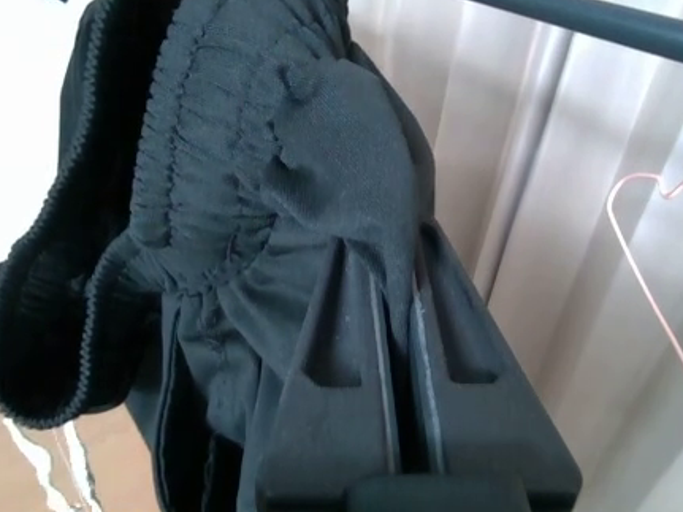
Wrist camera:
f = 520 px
Input: Camera distance of the surface at <476, 124>? Roughly is fine.
Output: About 92 cm.
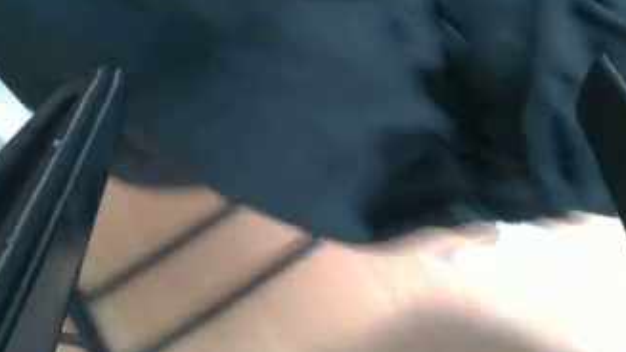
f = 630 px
Input: Camera distance of the surface at <445, 331>? Roughly is fine.
Output: About 130 cm.
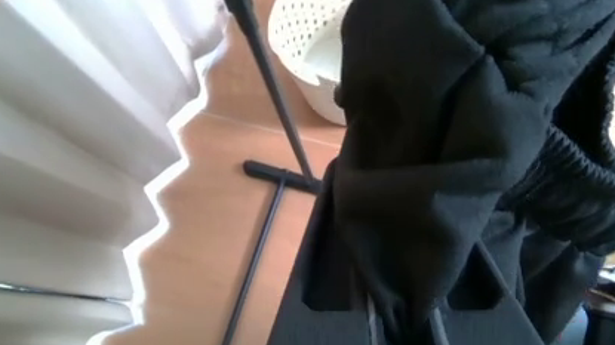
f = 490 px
Input: Camera distance of the surface at <184, 237>? Roughly is fine.
Output: About 139 cm.
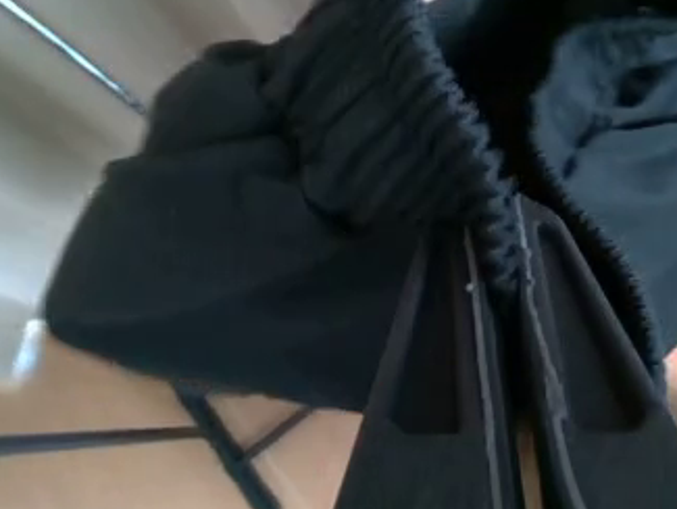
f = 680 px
Input: Camera distance of the surface at <194, 26>? Roughly is fine.
Output: About 113 cm.
